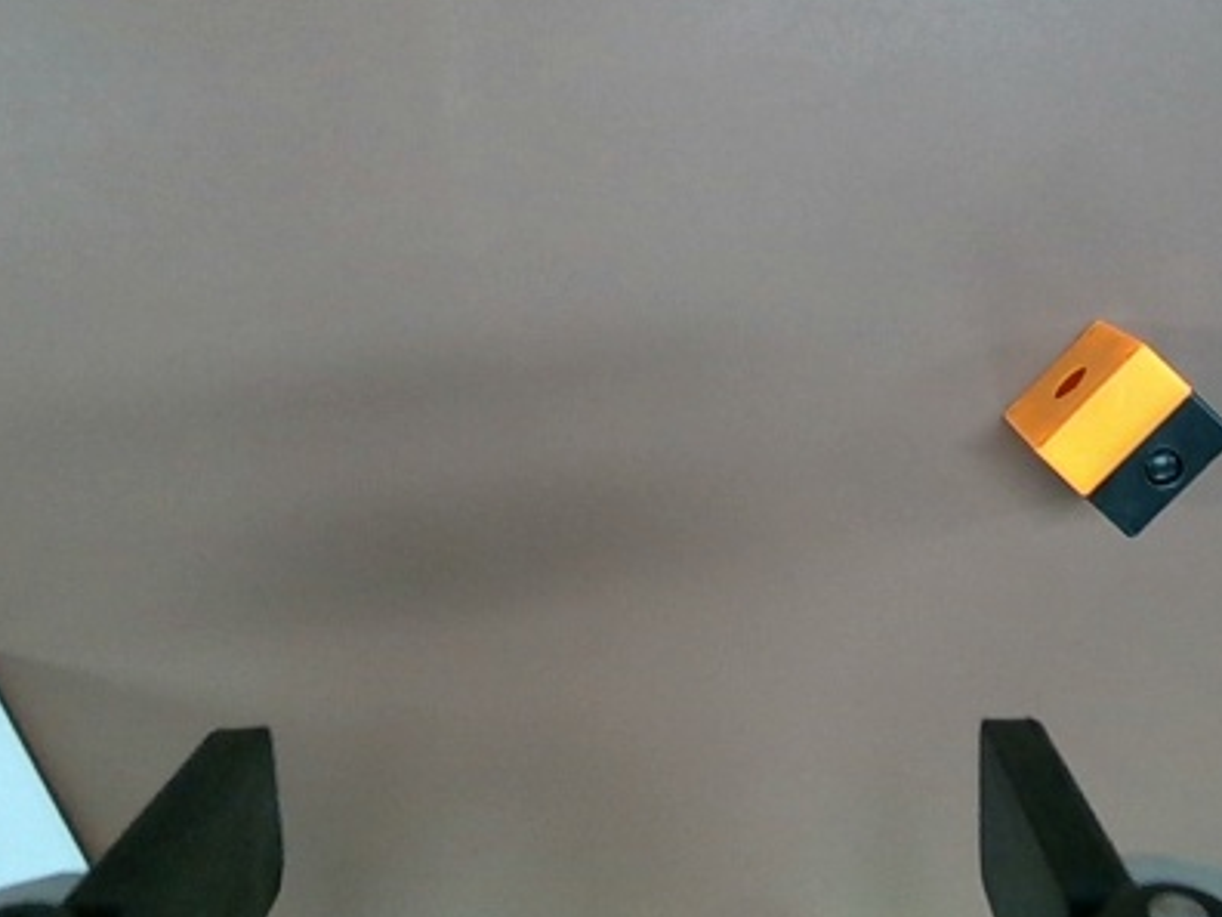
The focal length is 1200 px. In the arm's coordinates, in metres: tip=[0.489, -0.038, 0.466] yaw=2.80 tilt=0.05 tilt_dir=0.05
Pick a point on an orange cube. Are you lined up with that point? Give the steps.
Orange cube: pixel (1118, 424)
Going straight down, the gripper lands at: (723, 295)
Offset right in the picture ≈ 0.187 m
Offset up in the picture ≈ -0.054 m
Picture right, in the arm's axes = (cos(yaw), sin(yaw)) = (cos(2.80), sin(2.80)) = (-0.942, 0.335)
Picture up, in the arm's axes = (-sin(yaw), cos(yaw)) = (-0.335, -0.942)
Move = offset right * picture right + offset up * picture up = 0.187 * (-0.942, 0.335) + (-0.054) * (-0.335, -0.942) = (-0.158, 0.114) m
Target = tip + move = (0.489, -0.038) + (-0.158, 0.114) = (0.331, 0.076) m
Length of the move = sqrt((-0.158)^2 + 0.114^2) = 0.195 m
Lined up (within 0.02 m)? 0.195 >= 0.02, so no
